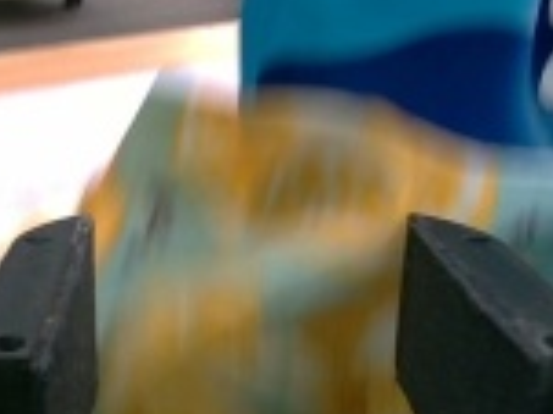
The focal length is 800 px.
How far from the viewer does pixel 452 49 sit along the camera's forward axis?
5.97 inches

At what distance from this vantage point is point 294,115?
0.439 feet

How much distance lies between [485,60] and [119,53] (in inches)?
18.71

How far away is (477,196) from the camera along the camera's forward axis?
5.56 inches

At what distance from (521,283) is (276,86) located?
0.191 feet

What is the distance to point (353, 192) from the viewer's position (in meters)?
0.132

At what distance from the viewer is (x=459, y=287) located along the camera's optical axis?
0.295 ft

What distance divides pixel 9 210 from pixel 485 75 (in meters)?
0.312

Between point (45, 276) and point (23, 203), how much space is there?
34.8 centimetres

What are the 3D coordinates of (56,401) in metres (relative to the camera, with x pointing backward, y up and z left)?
(-0.075, -0.019, 0.022)

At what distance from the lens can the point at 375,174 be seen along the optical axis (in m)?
0.133

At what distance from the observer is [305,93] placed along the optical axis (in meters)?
0.134

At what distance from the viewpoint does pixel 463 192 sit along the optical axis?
5.51 inches

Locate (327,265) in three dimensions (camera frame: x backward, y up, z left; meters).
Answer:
(-0.124, -0.009, -0.007)

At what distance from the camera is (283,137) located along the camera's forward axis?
0.438 ft

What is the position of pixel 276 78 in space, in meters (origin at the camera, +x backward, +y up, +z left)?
(-0.132, 0.021, 0.000)
